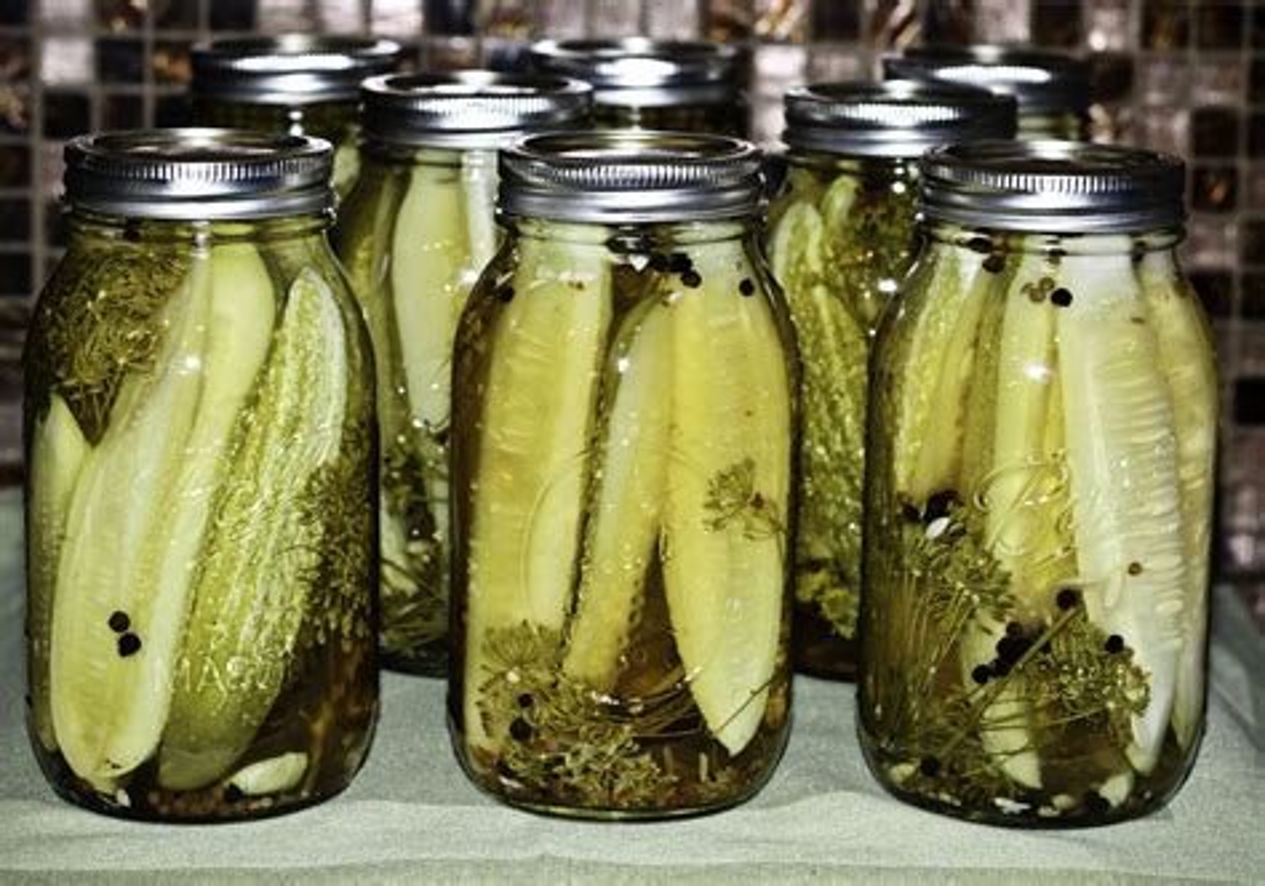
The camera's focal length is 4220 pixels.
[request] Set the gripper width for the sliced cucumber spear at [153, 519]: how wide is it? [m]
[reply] 0.037 meters
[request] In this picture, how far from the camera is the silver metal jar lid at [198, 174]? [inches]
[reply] 45.6 inches
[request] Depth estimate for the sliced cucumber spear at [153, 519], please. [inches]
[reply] 45.9 inches
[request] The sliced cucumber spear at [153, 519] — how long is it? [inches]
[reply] 6.0 inches
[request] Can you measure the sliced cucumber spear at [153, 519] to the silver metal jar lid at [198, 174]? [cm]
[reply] 9.6 centimeters
